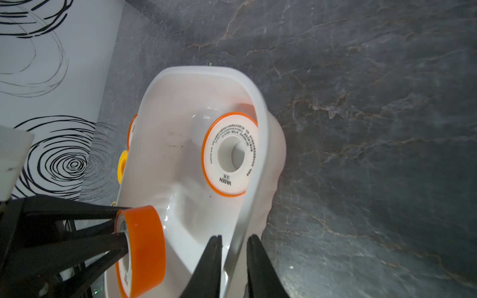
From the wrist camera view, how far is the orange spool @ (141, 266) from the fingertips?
3.4 inches.

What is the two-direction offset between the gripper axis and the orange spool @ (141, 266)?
2.8 inches left and 1.8 inches down.

